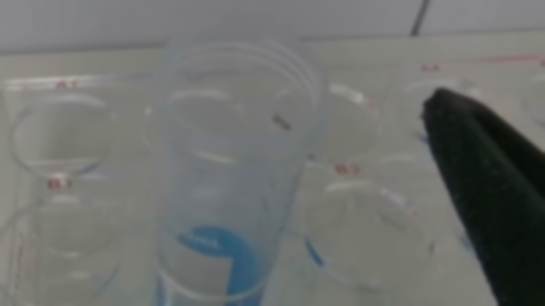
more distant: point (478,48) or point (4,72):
point (478,48)
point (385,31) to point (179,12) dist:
0.11 m
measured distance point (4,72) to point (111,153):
0.09 m
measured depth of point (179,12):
0.28 m
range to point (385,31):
0.32 m
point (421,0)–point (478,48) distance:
0.04 m
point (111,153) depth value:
0.23 m
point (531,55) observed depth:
0.34 m
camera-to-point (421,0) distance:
0.31 m
